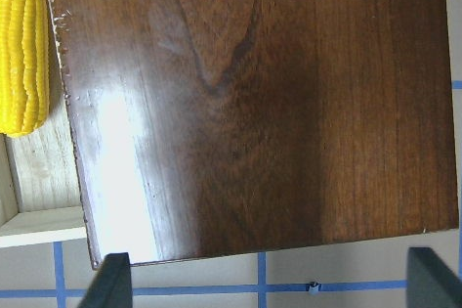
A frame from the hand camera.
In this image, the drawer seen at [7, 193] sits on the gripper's left.
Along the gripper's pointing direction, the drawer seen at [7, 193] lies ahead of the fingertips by 23.0 centimetres.
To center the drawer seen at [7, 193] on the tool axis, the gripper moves 20.9 centimetres left and 5.3 centimetres down.
